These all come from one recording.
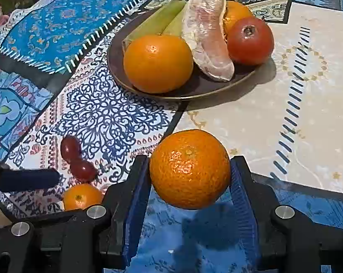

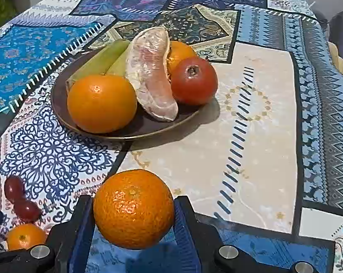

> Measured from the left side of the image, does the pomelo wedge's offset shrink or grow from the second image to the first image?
Grow
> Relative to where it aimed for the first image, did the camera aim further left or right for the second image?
Right
